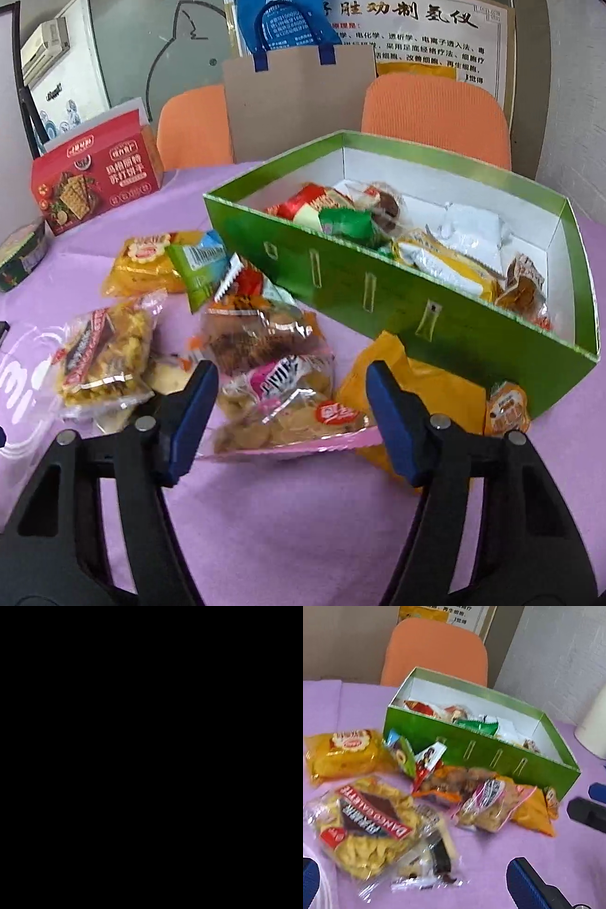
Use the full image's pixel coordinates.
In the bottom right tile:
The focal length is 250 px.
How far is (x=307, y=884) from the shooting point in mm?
80

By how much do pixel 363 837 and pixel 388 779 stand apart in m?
0.113

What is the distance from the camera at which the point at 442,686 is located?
461 millimetres

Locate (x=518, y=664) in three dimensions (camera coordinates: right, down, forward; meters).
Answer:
(0.304, -0.430, 1.073)

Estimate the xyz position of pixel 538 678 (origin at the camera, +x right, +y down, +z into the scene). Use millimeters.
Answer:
(355, -330, 964)

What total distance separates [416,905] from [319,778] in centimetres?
15.8

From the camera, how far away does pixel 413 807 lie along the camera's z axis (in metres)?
0.209

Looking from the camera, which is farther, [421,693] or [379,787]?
[421,693]

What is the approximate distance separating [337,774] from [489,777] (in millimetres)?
162

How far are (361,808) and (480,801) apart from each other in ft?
0.393

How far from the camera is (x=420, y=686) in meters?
0.461

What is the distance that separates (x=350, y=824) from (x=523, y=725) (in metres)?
0.411

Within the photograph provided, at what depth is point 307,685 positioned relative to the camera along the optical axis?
402mm

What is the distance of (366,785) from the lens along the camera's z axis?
21.8 centimetres

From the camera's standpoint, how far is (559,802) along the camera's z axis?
13.78 inches

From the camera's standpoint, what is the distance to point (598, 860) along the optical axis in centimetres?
30.0

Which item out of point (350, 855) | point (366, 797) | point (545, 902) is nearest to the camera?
point (545, 902)

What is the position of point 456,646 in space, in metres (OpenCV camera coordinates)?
(0.018, -0.362, 0.761)

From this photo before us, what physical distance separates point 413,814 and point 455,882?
7.5cm

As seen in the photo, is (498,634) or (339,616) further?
(498,634)

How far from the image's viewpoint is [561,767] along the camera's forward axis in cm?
31.2

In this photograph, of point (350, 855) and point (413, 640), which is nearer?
point (350, 855)

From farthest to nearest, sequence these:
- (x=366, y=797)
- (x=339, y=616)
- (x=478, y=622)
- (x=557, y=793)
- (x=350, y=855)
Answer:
(x=478, y=622)
(x=339, y=616)
(x=557, y=793)
(x=366, y=797)
(x=350, y=855)
